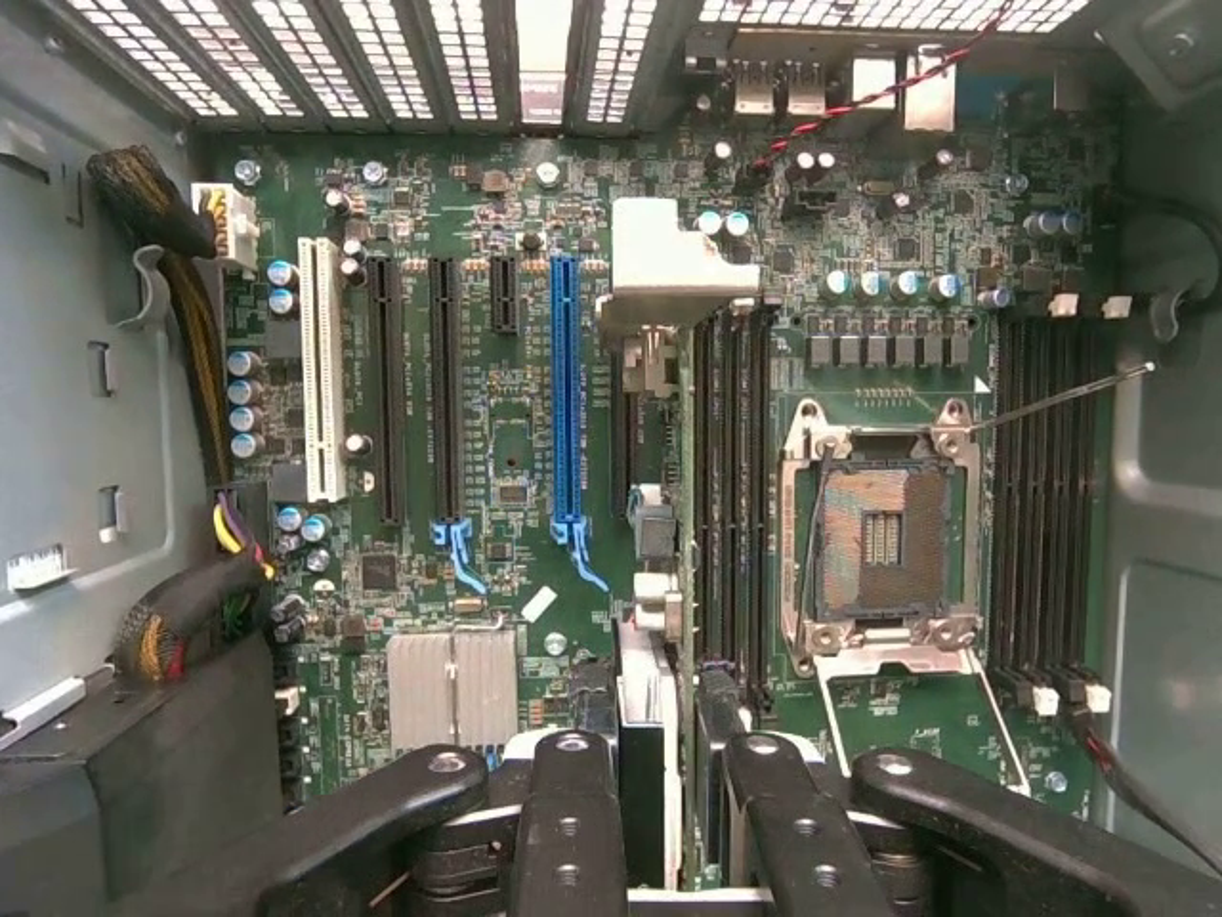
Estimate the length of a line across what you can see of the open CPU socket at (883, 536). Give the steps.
Physical span: about 7.4 cm
Edge pixels: (783, 536), (974, 536)
Span in the image = 974 - 783 = 191 px
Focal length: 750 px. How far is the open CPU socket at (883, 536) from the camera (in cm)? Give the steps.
Distance from the camera = focal length * physical span / span in the image = 750 * 7.4 / 191 = 29.1 cm
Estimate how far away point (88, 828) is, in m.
0.15
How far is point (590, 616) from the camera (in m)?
0.27
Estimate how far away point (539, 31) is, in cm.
18.7
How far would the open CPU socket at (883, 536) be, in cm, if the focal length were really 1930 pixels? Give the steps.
Distance from the camera = focal length * physical span / span in the image = 1930 * 7.4 / 191 = 74.8 cm
